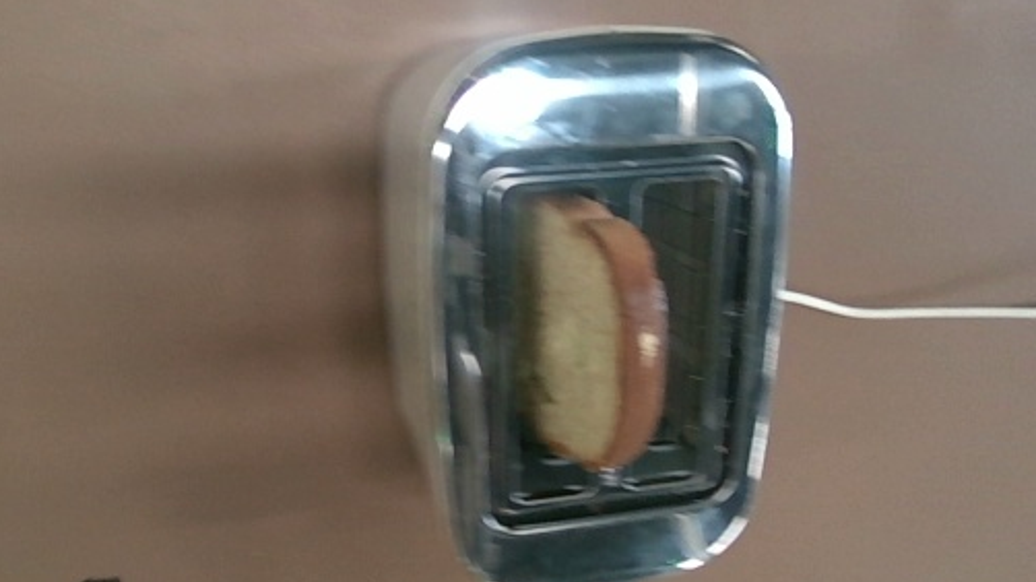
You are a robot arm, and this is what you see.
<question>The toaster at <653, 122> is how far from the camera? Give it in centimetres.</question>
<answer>31.4</answer>
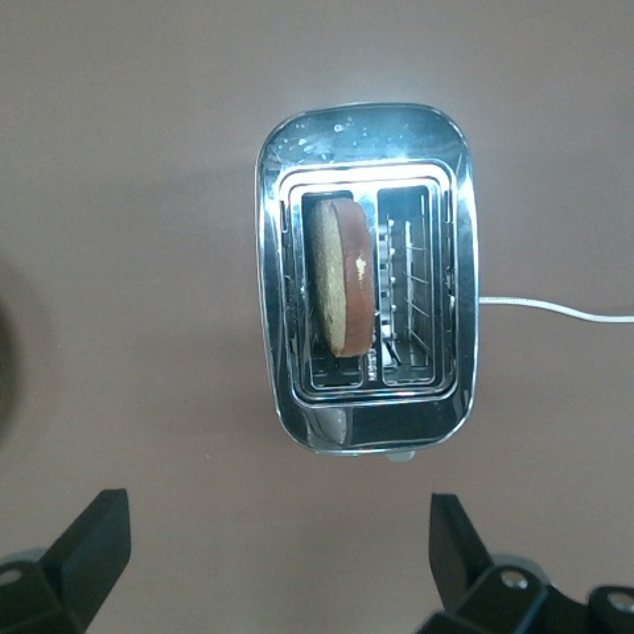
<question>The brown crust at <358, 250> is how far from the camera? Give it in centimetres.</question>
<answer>30.6</answer>
